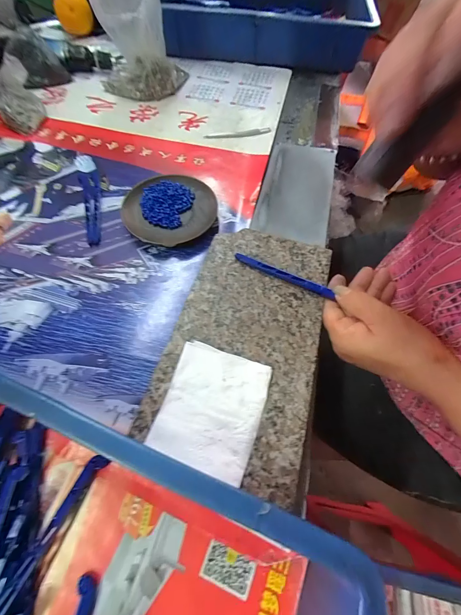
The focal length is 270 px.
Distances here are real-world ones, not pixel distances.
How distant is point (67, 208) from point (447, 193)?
0.417 metres

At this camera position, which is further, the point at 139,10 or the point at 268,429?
the point at 139,10

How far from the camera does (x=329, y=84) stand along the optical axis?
50.7 cm

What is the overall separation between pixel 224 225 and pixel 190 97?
311mm

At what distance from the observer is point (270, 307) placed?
0.263 metres

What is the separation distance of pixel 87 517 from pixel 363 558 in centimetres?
18.5

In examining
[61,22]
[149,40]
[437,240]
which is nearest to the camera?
[437,240]

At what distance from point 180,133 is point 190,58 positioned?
0.794ft

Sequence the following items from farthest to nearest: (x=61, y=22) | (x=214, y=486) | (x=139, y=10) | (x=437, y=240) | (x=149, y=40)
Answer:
1. (x=61, y=22)
2. (x=149, y=40)
3. (x=139, y=10)
4. (x=437, y=240)
5. (x=214, y=486)

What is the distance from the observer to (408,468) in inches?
12.57

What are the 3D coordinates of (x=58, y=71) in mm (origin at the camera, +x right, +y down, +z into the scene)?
(-300, -412, 467)

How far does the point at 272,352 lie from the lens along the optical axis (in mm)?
243

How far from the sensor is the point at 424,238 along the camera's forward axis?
0.810 ft

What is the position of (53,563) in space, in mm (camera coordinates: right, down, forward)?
(-125, 181, 196)

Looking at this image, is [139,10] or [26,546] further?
[139,10]

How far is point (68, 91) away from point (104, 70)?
83 mm

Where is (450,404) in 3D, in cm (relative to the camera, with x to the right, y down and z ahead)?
(16.7, 7.3, 20.3)

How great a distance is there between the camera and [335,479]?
79.7 cm

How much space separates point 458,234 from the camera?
212mm

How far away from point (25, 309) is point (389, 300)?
370 mm

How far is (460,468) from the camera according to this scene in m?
0.304

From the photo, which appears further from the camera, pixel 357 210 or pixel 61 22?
pixel 357 210

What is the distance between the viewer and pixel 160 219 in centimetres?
33.3
